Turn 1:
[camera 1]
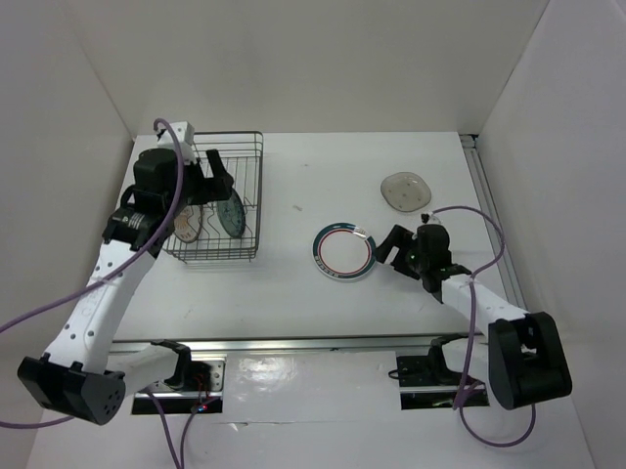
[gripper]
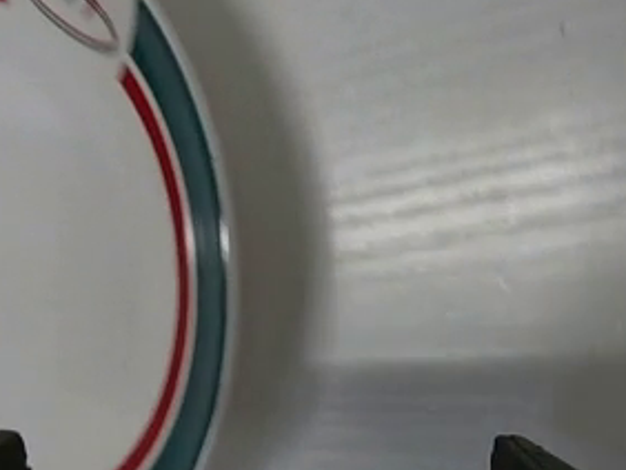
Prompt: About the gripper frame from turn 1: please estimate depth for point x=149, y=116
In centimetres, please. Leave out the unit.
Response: 18.8

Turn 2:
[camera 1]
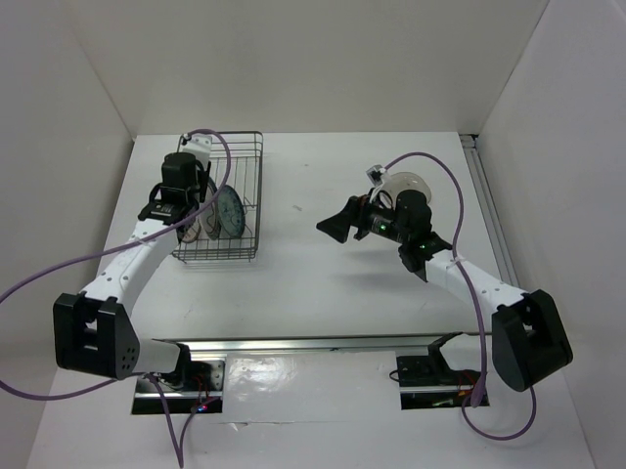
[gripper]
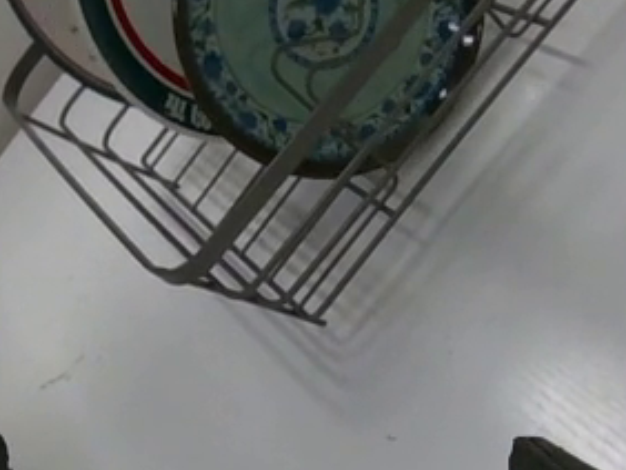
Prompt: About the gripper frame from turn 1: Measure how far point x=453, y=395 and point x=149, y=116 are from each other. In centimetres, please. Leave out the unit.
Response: 8.6

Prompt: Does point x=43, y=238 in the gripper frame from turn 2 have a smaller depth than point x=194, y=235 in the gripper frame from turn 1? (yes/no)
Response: No.

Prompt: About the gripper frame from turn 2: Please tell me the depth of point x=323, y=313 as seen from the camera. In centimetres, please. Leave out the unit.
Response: 43.1

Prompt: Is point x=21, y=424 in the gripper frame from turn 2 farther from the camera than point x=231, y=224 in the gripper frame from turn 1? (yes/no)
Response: Yes.

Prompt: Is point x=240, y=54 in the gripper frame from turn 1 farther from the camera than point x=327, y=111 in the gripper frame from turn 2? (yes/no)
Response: No.

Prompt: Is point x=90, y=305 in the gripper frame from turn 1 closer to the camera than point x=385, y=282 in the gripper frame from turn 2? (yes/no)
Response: Yes.

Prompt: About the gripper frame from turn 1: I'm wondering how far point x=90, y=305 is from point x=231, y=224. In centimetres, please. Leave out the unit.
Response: 5.4

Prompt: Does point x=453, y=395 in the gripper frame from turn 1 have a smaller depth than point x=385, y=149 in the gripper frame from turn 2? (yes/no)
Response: Yes.

